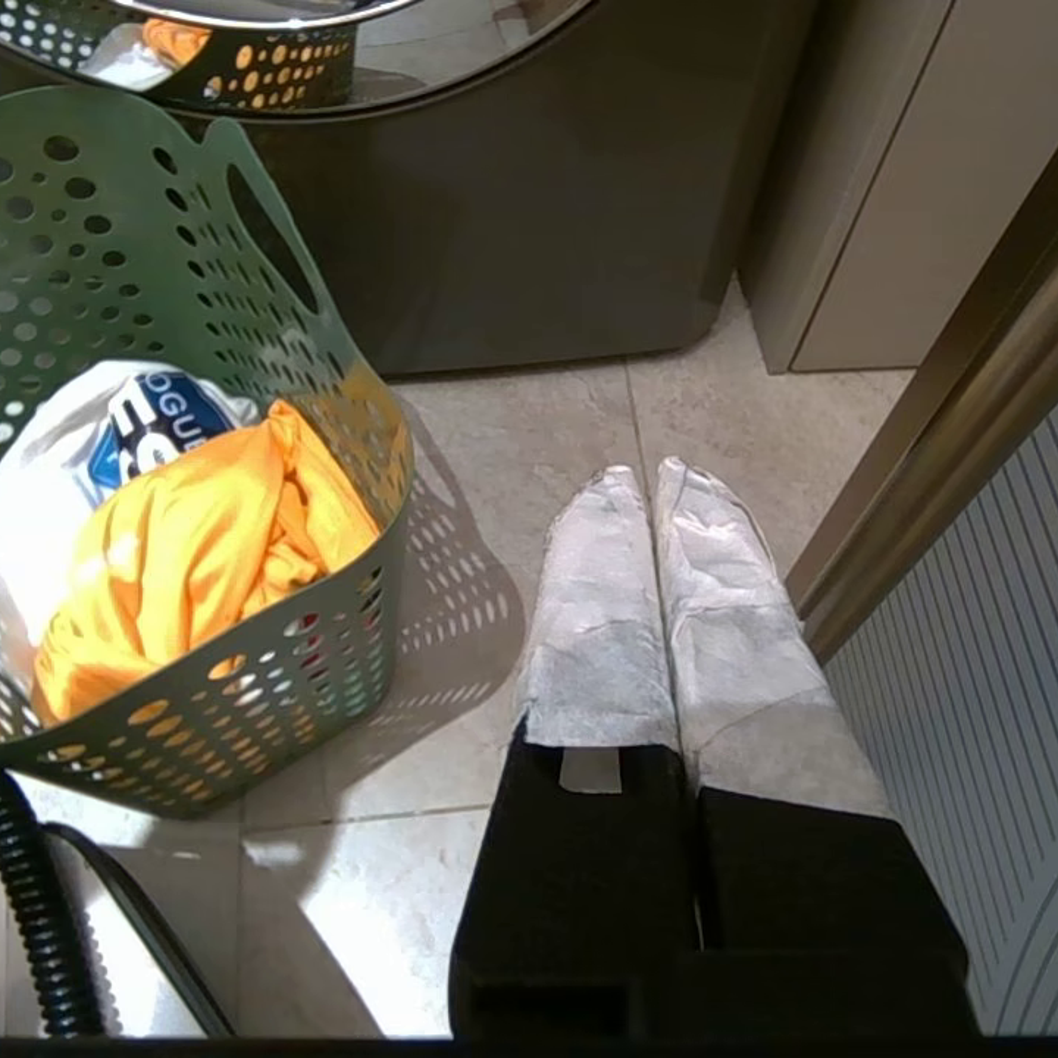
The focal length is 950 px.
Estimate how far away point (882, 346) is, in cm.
89.7
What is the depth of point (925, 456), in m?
0.429
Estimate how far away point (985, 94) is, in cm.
64.5
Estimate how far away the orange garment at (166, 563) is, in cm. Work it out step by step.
True size: about 21.6 cm
Edges: (44, 632), (339, 466)
Size in pixels = sqrt((339 - 44)^2 + (632 - 466)^2) = 338 px
Depth = focal length * true size / size in pixels = 950 * 21.6 / 338 = 60.7 cm
